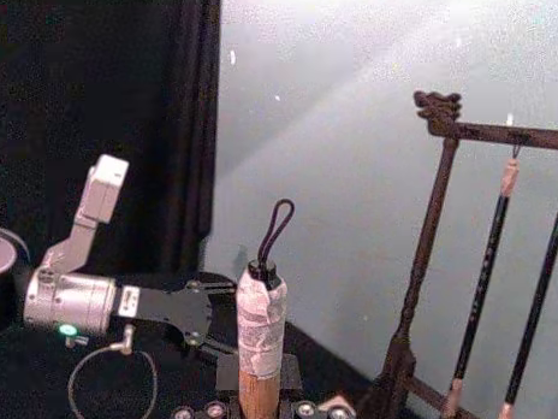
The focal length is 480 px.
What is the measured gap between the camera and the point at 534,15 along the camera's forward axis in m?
0.497

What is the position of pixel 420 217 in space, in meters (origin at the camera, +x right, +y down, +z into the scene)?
(0.175, 0.010, 0.610)

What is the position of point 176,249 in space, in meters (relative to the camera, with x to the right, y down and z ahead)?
(-0.235, 0.092, 1.063)

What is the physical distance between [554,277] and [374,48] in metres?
0.371

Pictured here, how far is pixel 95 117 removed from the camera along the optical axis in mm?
950

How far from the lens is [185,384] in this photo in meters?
0.571

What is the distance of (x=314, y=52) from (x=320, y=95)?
7.5 cm

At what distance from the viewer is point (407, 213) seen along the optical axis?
0.625m

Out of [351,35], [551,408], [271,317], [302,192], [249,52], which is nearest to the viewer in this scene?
[271,317]

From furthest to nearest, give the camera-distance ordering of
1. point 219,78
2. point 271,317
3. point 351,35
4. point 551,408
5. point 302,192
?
point 219,78 > point 302,192 > point 351,35 > point 551,408 > point 271,317

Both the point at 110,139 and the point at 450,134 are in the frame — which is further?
the point at 110,139

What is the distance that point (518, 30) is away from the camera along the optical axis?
1.671ft

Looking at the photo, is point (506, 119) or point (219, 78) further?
point (219, 78)

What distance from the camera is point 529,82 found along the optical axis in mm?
501

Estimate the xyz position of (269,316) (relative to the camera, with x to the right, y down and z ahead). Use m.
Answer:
(-0.002, 0.028, 0.123)

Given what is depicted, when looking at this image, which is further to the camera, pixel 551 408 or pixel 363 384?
pixel 363 384

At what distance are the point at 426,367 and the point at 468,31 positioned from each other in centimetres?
39.9

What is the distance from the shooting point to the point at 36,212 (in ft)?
3.017

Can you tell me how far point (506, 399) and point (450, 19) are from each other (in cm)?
41.9

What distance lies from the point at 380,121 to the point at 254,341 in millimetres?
575

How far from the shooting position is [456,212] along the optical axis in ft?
1.861

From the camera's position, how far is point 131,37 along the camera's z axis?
96.3 cm

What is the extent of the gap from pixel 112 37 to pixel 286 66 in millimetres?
379
